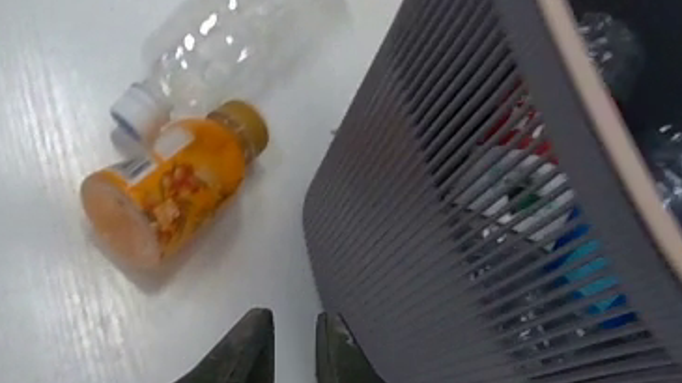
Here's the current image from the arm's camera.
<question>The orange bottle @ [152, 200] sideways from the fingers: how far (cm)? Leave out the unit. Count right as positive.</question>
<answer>-8.6</answer>
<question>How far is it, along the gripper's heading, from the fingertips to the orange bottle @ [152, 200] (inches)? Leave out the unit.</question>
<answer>7.2</answer>
